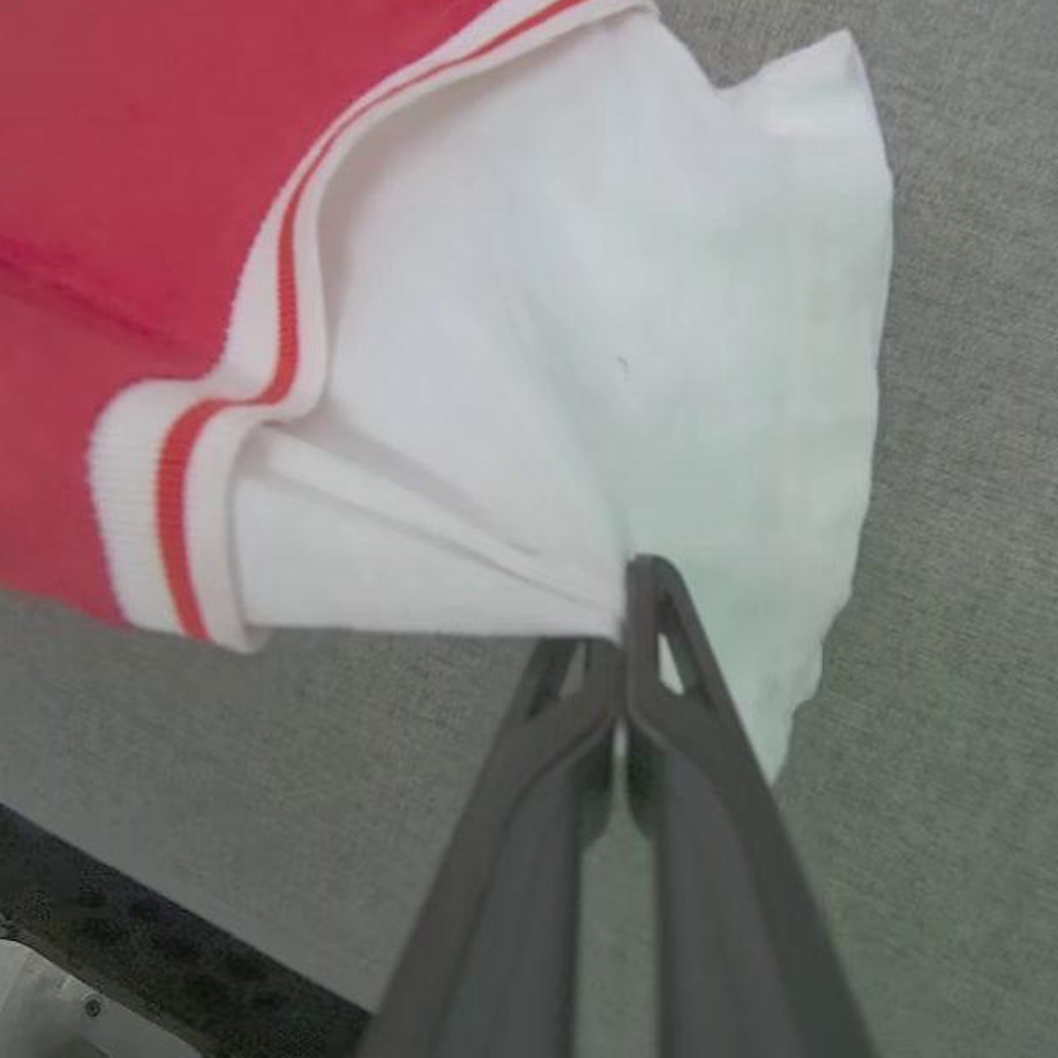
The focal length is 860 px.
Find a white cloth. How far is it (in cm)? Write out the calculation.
Position in the image: (606, 229)
Opposite edges: (322, 262), (874, 425)
Size in the image = √((874 − 322)² + (425 − 262)²) = 576 px
Real size ≈ 9.3 cm
Depth = focal length × real size ÷ size in the image = 860 × 9.3 ÷ 576 = 13.9 cm
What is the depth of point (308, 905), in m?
0.172
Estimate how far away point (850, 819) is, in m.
0.156
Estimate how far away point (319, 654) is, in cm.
17.7
